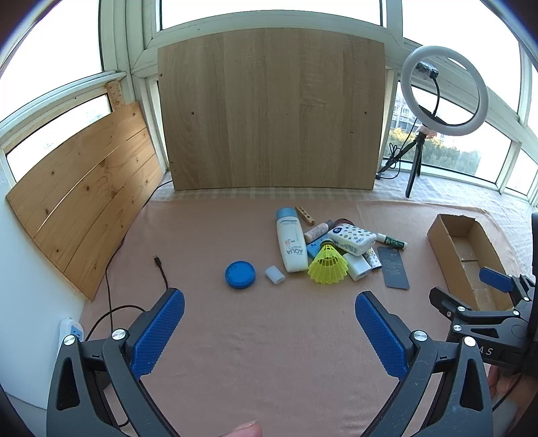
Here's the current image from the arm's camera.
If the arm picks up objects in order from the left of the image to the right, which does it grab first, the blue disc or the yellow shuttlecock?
The blue disc
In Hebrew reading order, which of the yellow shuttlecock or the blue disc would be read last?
The blue disc
